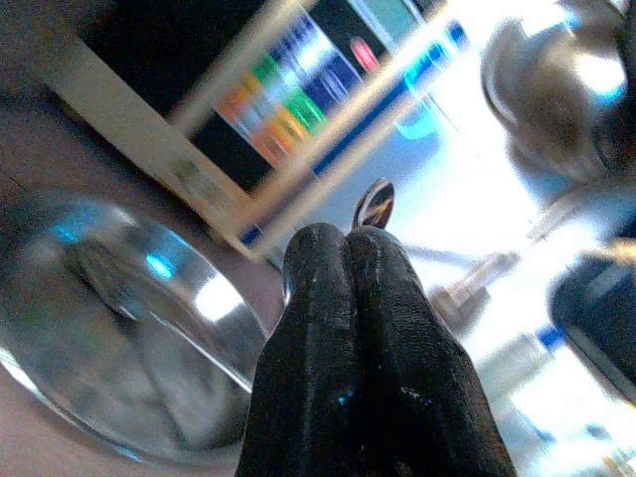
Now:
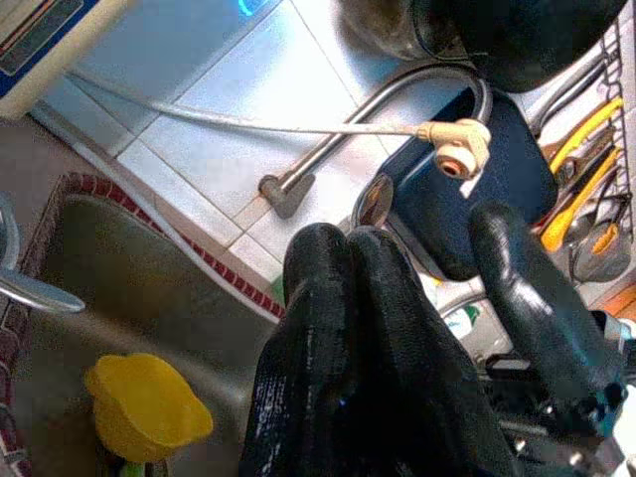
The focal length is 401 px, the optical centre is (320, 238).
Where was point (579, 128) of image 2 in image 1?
out of view
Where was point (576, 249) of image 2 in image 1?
out of view
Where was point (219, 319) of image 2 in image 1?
hidden
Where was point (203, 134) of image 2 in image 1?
hidden
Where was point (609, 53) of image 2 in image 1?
out of view
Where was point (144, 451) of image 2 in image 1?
out of view
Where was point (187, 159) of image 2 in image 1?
hidden
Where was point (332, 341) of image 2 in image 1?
on the gripper
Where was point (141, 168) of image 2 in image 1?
hidden
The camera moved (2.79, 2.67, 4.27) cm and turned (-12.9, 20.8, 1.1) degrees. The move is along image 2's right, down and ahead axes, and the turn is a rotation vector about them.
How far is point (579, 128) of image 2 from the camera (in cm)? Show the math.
In image 1: out of view, so can't triangulate
Estimated depth ≈ 72.6 cm
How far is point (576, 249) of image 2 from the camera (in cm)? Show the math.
In image 1: out of view, so can't triangulate
Estimated depth ≈ 92.2 cm
